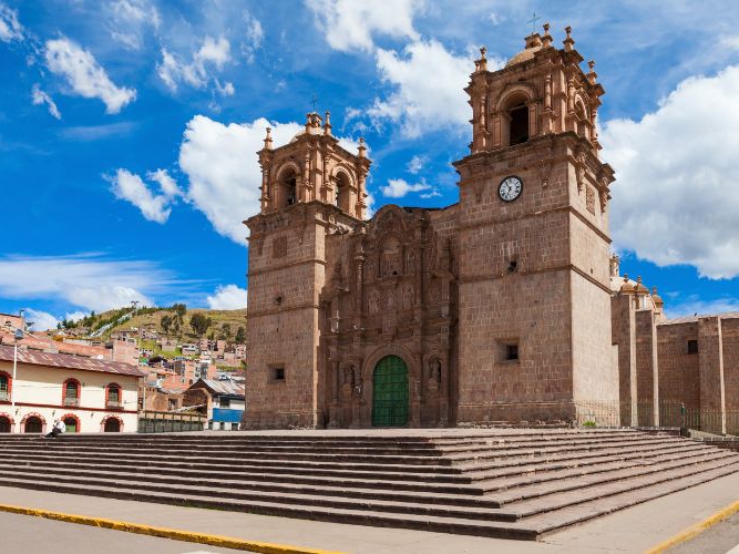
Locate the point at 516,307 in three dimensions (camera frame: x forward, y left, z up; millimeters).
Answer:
(24425, -4822, -996)

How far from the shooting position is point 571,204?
23864 millimetres

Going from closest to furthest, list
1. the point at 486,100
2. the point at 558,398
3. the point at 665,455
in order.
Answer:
the point at 665,455 < the point at 558,398 < the point at 486,100

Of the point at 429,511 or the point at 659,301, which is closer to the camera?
the point at 429,511

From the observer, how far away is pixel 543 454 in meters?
14.5

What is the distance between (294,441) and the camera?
1505cm

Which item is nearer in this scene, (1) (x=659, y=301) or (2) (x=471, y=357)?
(2) (x=471, y=357)

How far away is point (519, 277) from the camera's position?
2452 cm

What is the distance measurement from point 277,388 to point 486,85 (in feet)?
47.6

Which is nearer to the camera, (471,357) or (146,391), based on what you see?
(471,357)

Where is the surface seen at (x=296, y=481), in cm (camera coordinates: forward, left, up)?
(1326, 130, -363)

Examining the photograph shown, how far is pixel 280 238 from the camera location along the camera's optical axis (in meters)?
31.9

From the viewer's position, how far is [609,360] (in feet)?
85.3

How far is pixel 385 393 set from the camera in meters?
28.0

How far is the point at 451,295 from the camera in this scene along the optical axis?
26.7 metres

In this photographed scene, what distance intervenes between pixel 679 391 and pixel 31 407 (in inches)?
1211

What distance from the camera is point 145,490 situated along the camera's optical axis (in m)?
14.2

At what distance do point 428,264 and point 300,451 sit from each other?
45.1 ft

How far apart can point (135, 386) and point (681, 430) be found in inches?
1179

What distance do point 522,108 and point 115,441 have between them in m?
18.0

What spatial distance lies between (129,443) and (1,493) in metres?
3.60

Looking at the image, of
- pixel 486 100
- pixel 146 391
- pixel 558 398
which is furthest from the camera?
pixel 146 391

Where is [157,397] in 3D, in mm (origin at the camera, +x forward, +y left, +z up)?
(60802, 17229, -9788)
